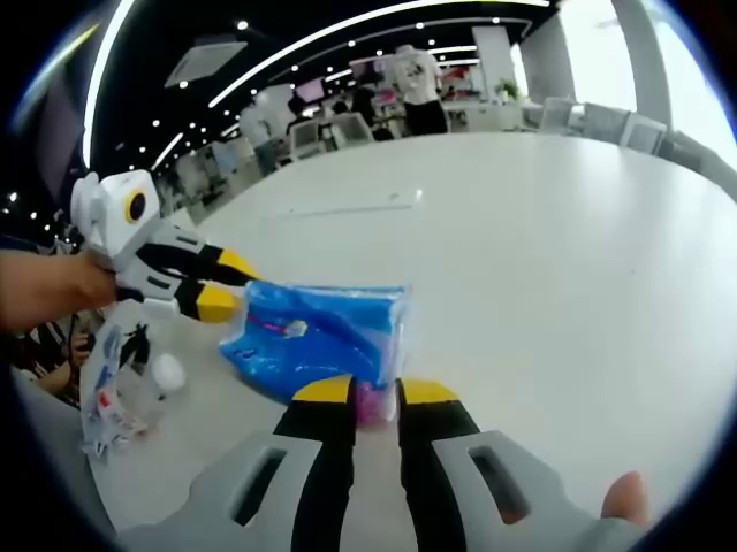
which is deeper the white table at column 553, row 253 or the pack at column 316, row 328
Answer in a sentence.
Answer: Between the white table at column 553, row 253 and the pack at column 316, row 328, the more distant from the lens is the white table.
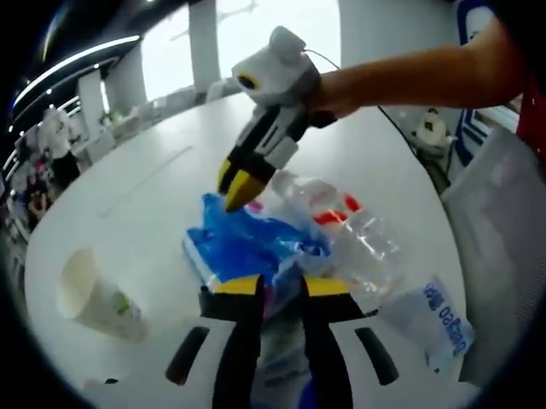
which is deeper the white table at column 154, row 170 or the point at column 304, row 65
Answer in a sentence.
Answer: Between the white table at column 154, row 170 and the point at column 304, row 65, the more distant from the lens is the white table at column 154, row 170.
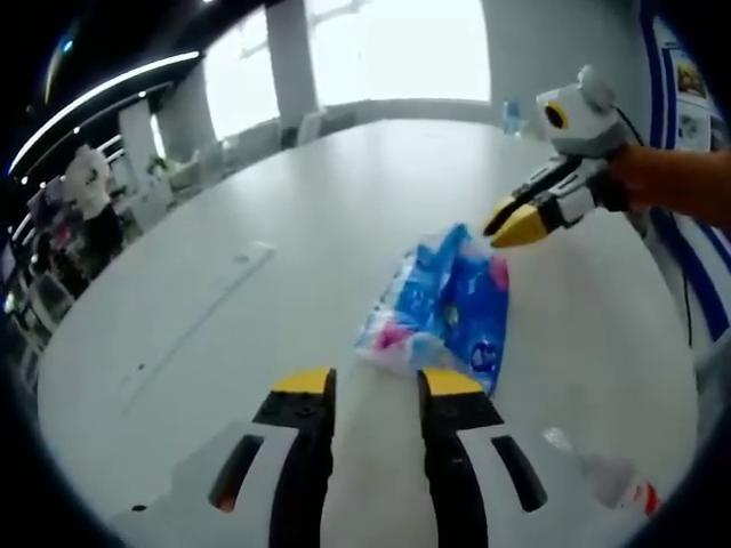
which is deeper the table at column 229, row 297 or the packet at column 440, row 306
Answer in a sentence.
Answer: Between the table at column 229, row 297 and the packet at column 440, row 306, the more distant from the lens is the table.
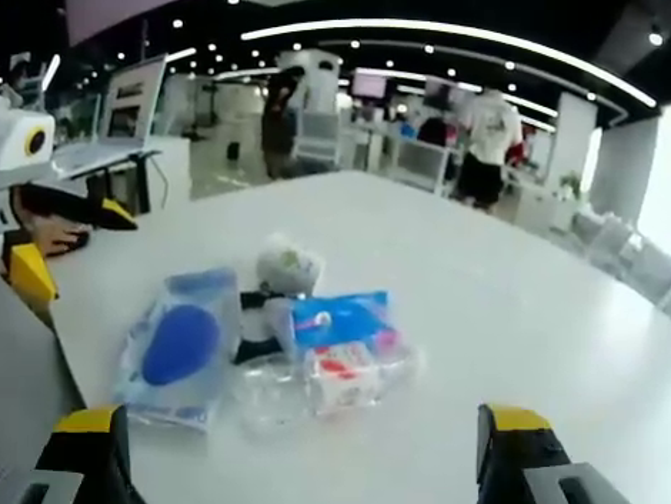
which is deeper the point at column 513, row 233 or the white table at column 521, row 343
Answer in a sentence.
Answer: Between the point at column 513, row 233 and the white table at column 521, row 343, the more distant from the lens is the point at column 513, row 233.
